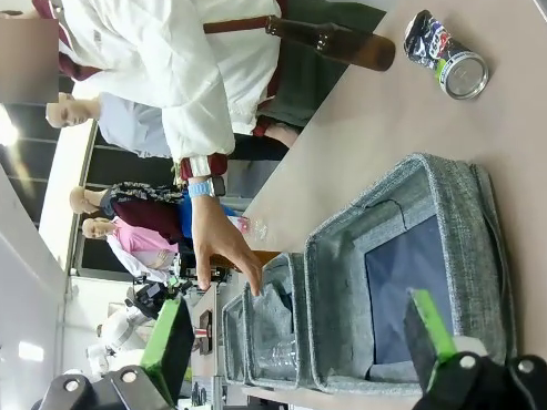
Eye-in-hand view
- i need the depth for the spot at <152, 43>
- About 0.62 metres
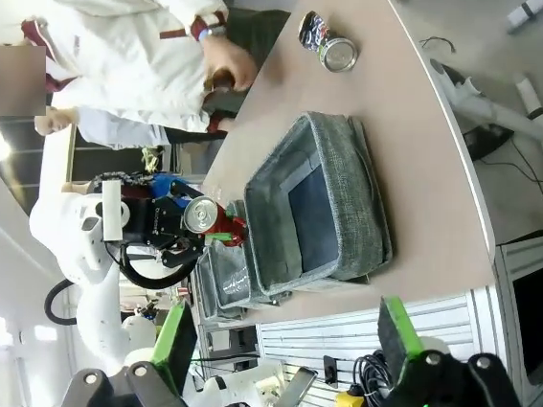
- i need the depth for the spot at <36, 190>
- About 5.35 metres
